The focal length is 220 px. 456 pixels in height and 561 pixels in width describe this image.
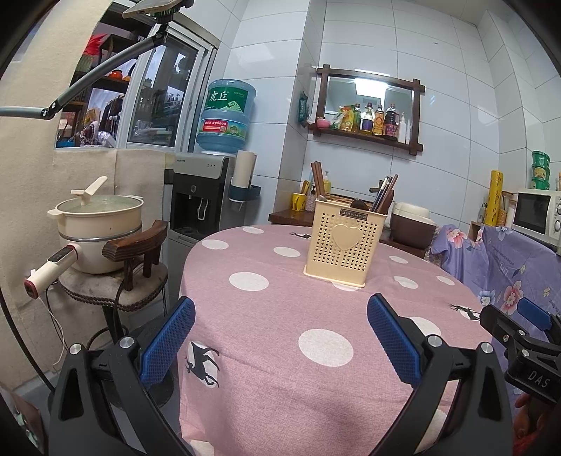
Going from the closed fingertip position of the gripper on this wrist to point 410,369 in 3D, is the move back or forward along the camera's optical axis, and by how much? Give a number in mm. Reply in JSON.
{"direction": "back", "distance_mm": 73}

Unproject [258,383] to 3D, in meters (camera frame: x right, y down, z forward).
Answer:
(-0.022, 0.146, 0.174)

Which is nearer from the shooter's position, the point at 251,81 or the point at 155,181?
the point at 155,181

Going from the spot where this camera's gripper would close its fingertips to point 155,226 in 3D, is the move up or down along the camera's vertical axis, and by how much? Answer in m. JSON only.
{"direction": "up", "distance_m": 0.059}

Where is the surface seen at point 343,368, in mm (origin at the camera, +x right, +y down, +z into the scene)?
(70, 150, 201)

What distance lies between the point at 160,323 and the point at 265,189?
1.097 meters

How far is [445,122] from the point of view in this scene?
100.0cm

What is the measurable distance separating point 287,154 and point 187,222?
0.665 meters

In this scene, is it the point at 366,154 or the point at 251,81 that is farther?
the point at 366,154

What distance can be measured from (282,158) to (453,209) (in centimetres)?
119.6

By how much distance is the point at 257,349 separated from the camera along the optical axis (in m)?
0.220

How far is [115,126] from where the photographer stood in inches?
26.10

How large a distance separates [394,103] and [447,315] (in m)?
1.402

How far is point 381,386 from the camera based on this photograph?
0.173 m

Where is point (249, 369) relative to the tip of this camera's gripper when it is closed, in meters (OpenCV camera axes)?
(-0.032, 0.104, 0.059)

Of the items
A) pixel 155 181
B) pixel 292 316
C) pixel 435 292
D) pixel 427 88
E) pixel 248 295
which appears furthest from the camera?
pixel 427 88

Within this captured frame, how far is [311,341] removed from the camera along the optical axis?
0.245 metres

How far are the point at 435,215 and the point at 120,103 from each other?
1.930 m

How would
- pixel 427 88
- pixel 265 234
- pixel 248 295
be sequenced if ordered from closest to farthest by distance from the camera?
pixel 248 295
pixel 265 234
pixel 427 88

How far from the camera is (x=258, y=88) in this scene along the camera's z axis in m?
1.027

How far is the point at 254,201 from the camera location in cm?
117.7

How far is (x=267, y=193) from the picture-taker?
3.737ft

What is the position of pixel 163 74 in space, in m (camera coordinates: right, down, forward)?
(-0.626, -0.857, 0.778)

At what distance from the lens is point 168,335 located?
7.5cm

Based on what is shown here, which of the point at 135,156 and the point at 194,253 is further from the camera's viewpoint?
the point at 135,156

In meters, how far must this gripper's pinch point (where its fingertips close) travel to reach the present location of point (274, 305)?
0.197

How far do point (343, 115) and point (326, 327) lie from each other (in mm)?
1332
